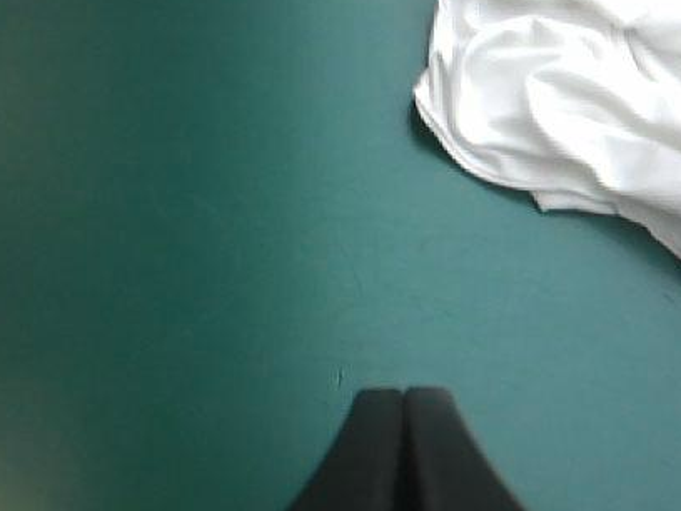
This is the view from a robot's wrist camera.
Query: At what distance from the camera does the surface at (201, 376) appear?
Result: 342 millimetres.
Query: In this picture, how far from the camera is the surface at (239, 354)?
Result: 345 millimetres.
Query: Out of the surface at (575, 423) and the surface at (419, 413), which one is the farther away?
Result: The surface at (575, 423).
Query: Please tell me the depth of the surface at (501, 451) as seen from the camera.
Result: 335 millimetres.
Query: From this vantage point, how far off is the surface at (348, 174)?
Result: 371 millimetres.
Query: Tell me how far into the scene the surface at (596, 465) sits, measured from the camera.
Result: 334 millimetres.
